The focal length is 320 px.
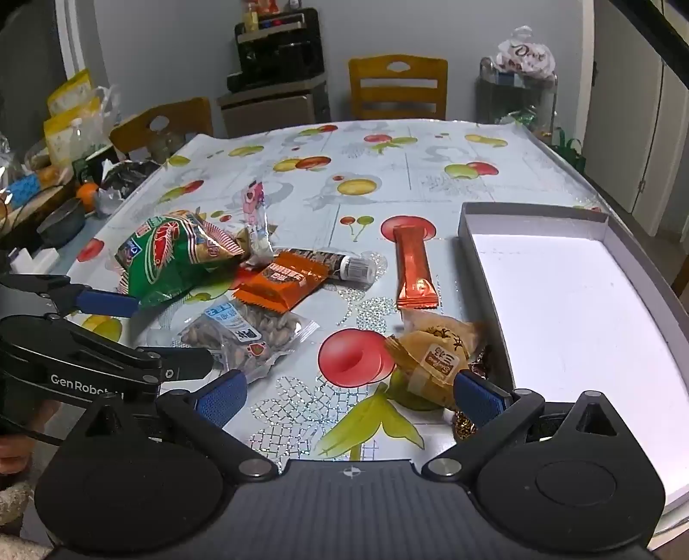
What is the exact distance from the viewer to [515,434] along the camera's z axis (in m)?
0.064

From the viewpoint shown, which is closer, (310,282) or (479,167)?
(310,282)

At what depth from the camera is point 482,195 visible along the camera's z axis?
0.387m

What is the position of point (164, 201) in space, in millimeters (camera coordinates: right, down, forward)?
(-344, -173, 503)

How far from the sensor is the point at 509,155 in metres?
0.492

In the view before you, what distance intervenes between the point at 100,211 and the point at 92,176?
160 mm

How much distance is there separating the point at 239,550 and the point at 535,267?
313mm

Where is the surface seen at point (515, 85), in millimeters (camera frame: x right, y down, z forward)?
(690, -886, 1007)

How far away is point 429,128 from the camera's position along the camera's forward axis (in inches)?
24.60

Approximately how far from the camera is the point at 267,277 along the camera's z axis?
26.7 cm

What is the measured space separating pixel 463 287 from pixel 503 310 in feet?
0.145

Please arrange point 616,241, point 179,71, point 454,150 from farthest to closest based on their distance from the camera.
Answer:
point 179,71 > point 454,150 > point 616,241

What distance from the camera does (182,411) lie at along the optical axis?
0.071m

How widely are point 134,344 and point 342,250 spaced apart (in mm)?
233

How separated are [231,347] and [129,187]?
21.83 inches

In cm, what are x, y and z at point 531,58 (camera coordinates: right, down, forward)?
(74.0, -97.7, 89.0)

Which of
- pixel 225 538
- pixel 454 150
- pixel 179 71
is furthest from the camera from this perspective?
pixel 179 71

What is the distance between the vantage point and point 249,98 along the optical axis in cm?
109.8

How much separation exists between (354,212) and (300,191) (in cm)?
10.7

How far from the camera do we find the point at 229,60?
1.240 metres

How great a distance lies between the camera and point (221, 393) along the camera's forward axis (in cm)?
10.5

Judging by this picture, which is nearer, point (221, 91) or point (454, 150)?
point (454, 150)

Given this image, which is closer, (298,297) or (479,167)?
(298,297)
